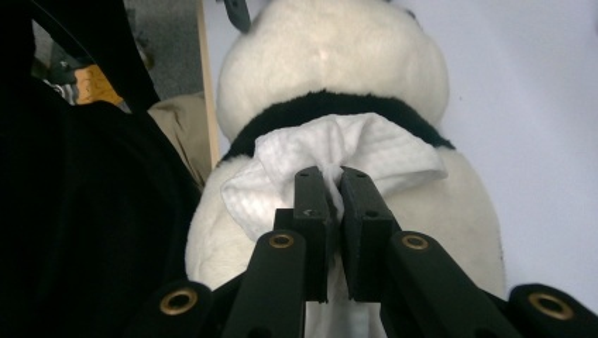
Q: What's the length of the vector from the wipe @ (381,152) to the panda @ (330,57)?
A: 65 millimetres
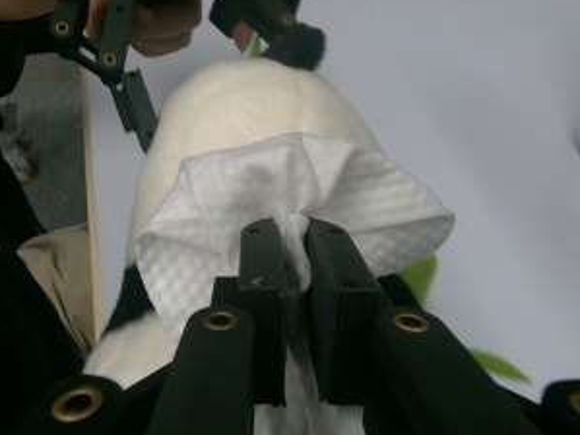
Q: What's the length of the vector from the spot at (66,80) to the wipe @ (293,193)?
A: 1577 millimetres
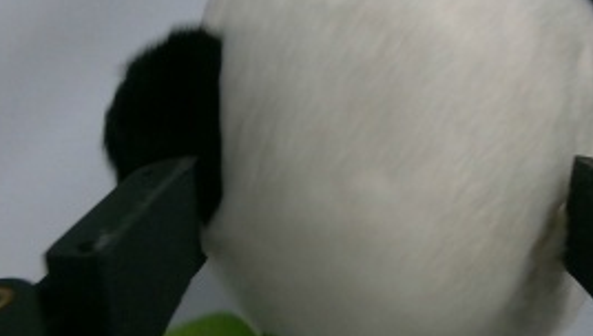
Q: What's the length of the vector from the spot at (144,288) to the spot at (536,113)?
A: 88 millimetres
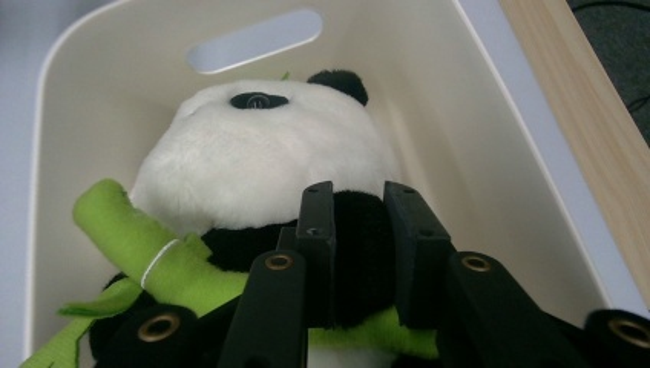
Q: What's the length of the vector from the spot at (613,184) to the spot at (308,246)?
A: 327 millimetres
